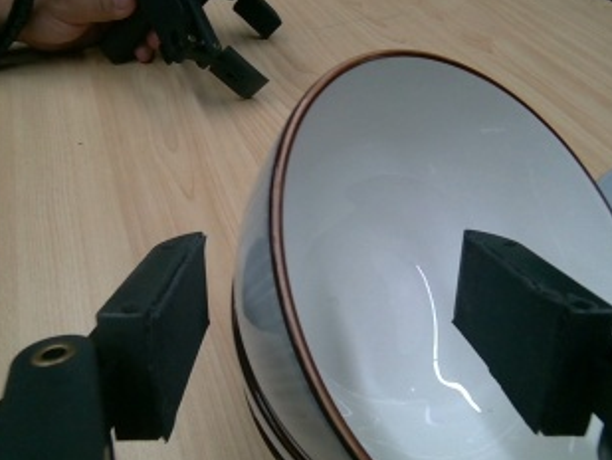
<question>the depth at the top white bowl at [389, 229], in cm? Number only.</question>
<answer>15.6</answer>
<question>the depth at pixel [86, 238], in cm? Number only.</question>
<answer>24.8</answer>
<question>the depth at pixel [98, 238], in cm? Number only.</question>
<answer>24.8</answer>
<question>the depth at pixel [468, 110], in cm? Number only.</question>
<answer>14.1</answer>
<question>the depth at pixel [171, 254], in cm? Number only.</question>
<answer>8.5</answer>
